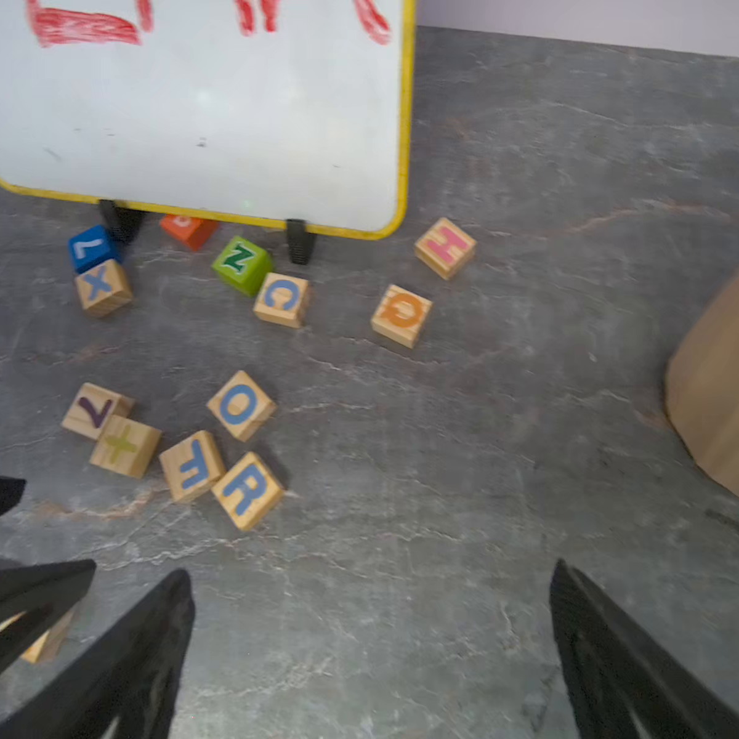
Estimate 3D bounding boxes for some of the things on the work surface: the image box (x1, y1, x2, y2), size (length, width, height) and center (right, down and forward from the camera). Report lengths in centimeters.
1. green letter block: [212, 236, 273, 297], [3.2, 3.1, 2.1], [-8.9, -6.6, 29.7] cm
2. wooden letter block: [75, 260, 133, 317], [3.5, 3.1, 1.6], [-19.4, -5.4, 30.6] cm

